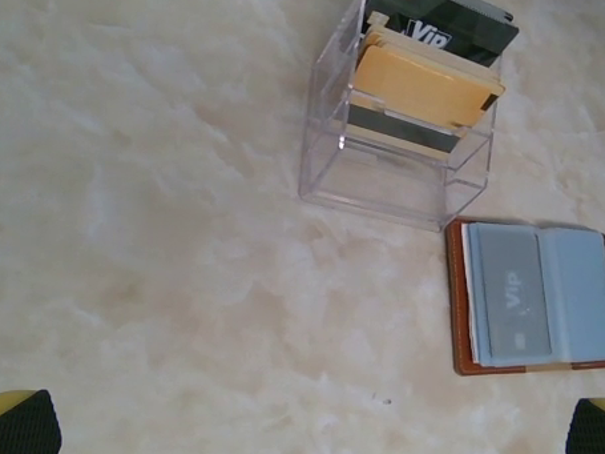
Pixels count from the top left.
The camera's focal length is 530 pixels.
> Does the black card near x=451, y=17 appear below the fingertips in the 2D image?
No.
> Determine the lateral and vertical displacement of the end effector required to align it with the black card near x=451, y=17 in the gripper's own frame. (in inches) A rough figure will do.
You'd move 3 inches right and 2 inches up.
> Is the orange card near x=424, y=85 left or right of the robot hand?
The orange card near x=424, y=85? right.
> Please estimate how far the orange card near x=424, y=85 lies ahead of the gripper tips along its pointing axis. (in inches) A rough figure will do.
That'd be 9 inches.
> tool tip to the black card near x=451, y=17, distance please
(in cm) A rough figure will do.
roughly 27 centimetres
